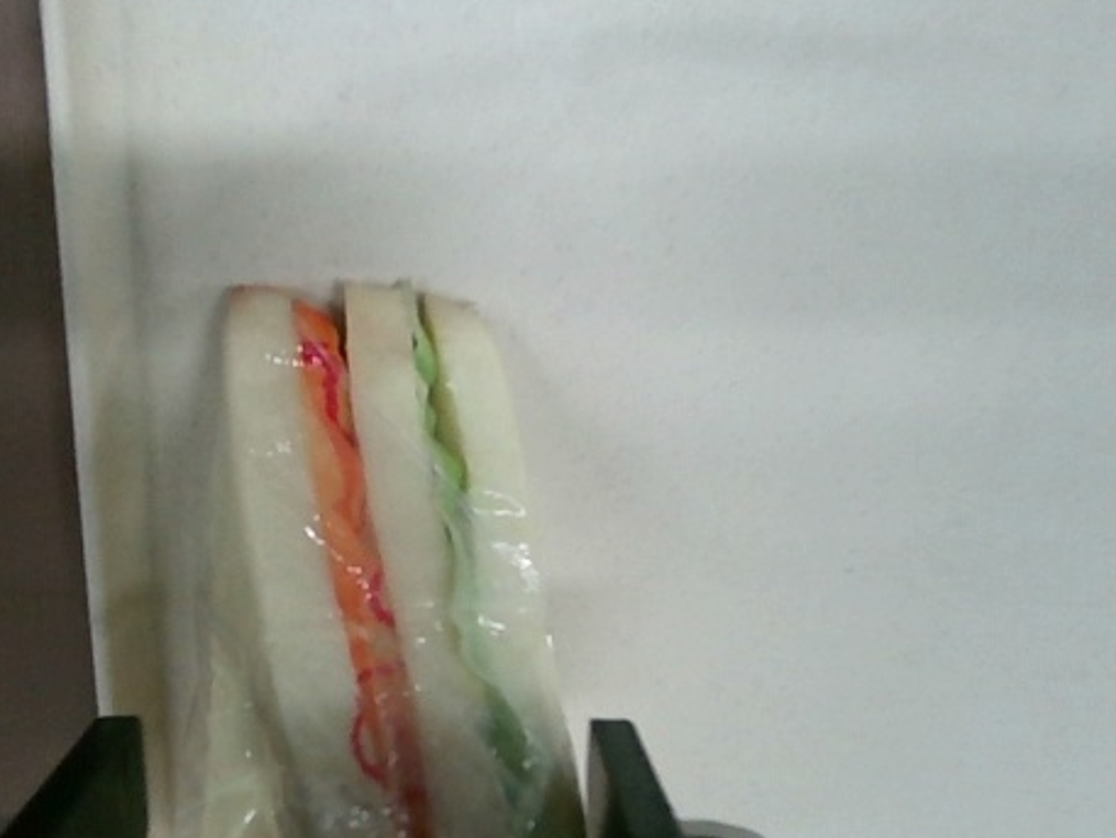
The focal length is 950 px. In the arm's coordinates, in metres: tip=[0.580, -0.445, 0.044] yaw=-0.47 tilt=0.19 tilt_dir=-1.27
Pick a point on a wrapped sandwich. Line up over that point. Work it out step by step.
Wrapped sandwich: at (374, 653)
Spot straight below the gripper: (371, 748)
Error right in the image ≈ 0.000 m
Error up in the image ≈ 0.028 m
Image right, in the arm's axes = (cos(yaw), sin(yaw)) = (cos(-0.47), sin(-0.47)) = (0.892, -0.453)
Image up, in the arm's axes = (-sin(yaw), cos(yaw)) = (0.453, 0.892)
Move = error right * image right + error up * image up = 0.000 * (0.892, -0.453) + 0.028 * (0.453, 0.892) = (0.013, 0.025) m
Goal = tip + move = (0.580, -0.445) + (0.013, 0.025) = (0.593, -0.420) m
Length of the move = sqrt(0.013^2 + 0.025^2) = 0.028 m
Lined up before the move (within 0.02 m)? 0.028 >= 0.02, so no
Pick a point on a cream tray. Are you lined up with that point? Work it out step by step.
Cream tray: at (826, 213)
Spot straight below the gripper: (371, 748)
Error right in the image ≈ 0.095 m
Error up in the image ≈ 0.086 m
Image right, in the arm's axes = (cos(yaw), sin(yaw)) = (cos(-0.47), sin(-0.47)) = (0.892, -0.453)
Image up, in the arm's axes = (-sin(yaw), cos(yaw)) = (0.453, 0.892)
Move = error right * image right + error up * image up = 0.095 * (0.892, -0.453) + 0.086 * (0.453, 0.892) = (0.124, 0.034) m
Goal = tip + move = (0.580, -0.445) + (0.124, 0.034) = (0.704, -0.411) m
Length of the move = sqrt(0.124^2 + 0.034^2) = 0.129 m
Lined up (within 0.02 m)? 0.129 >= 0.02, so no
